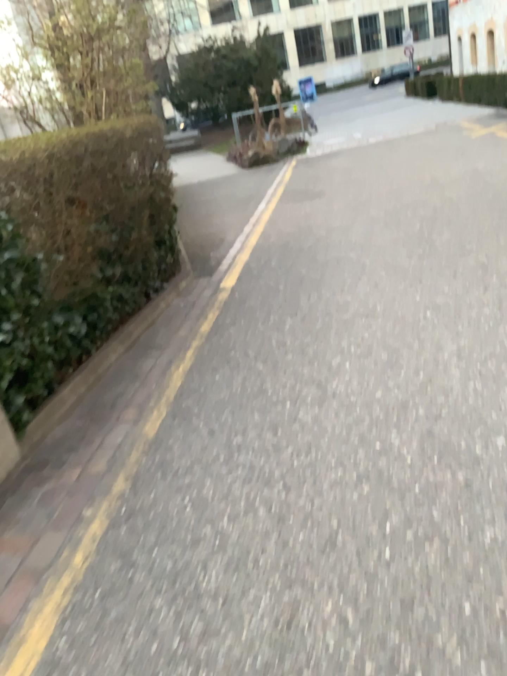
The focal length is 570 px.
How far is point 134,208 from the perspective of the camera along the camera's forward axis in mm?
4426

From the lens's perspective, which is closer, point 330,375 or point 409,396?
point 409,396

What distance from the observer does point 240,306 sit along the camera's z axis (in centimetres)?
452

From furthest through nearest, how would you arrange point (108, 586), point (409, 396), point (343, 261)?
point (343, 261)
point (409, 396)
point (108, 586)

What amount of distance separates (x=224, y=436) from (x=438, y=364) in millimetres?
1152

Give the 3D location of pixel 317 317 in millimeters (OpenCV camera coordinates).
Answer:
(449, -95, 3938)

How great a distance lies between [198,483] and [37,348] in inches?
48.7

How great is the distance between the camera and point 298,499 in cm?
218

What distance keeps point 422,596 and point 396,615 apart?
10cm

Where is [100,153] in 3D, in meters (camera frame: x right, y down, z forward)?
(-1.02, -1.20, 3.82)

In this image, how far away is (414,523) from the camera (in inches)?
75.9

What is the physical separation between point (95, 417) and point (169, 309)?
1.65m

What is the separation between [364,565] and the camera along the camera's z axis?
180 cm

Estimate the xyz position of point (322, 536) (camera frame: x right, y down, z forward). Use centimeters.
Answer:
(24, 71, 197)

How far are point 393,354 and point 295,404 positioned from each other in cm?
67

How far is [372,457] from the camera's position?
7.62ft

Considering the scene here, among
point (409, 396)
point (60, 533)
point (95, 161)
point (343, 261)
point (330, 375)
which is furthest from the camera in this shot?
point (343, 261)

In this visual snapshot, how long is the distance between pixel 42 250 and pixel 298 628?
2422mm

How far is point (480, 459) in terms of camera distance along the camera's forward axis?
85.0 inches

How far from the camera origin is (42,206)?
3186 millimetres

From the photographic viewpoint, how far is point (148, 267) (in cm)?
472

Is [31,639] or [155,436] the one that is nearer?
[31,639]

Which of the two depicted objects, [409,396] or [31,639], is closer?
[31,639]
